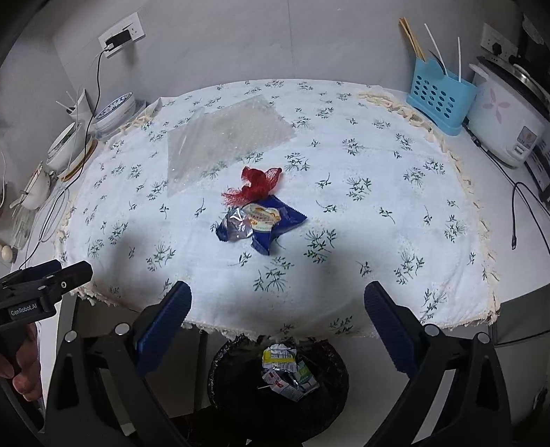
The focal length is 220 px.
Which one is closer up, point (319, 394) or point (432, 147)? Return JSON.

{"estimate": "point (432, 147)"}

Is point (337, 369) less than 250 mm out from the lens? Return JSON.

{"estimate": false}

Pick the nearer of point (135, 80) and point (456, 292). Return JSON.

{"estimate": "point (456, 292)"}

Estimate, in the real 3D scene, the distance from point (432, 147) to point (298, 375). Report lengths in millimeters. Return JSON.

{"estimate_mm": 638}

Let me check the distance from point (337, 369) to point (135, 80). Report lengths in millimeters. Return JSON.

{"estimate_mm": 917}

